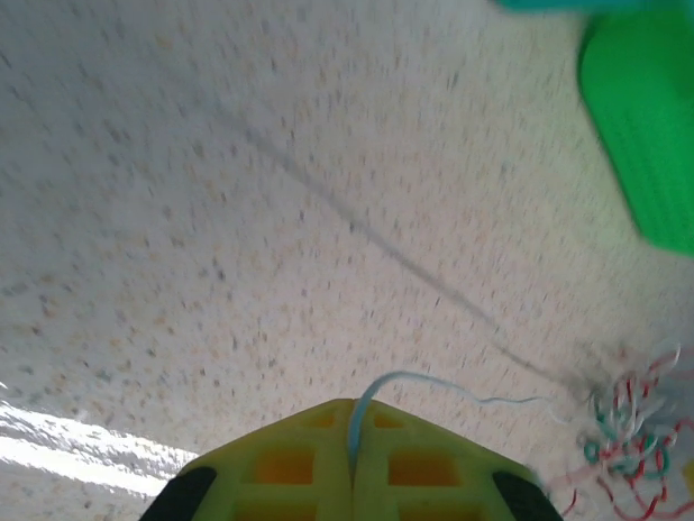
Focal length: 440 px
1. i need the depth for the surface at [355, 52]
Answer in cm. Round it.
21
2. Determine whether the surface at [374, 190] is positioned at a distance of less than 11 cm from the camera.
No
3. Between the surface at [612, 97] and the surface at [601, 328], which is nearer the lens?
surface at [612, 97]
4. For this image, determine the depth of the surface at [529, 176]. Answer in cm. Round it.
28
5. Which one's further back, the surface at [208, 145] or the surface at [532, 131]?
surface at [532, 131]
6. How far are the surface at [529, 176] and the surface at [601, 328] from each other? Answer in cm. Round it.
16
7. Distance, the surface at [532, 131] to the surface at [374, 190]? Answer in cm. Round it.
13
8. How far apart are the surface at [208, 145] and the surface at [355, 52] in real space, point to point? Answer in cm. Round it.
8
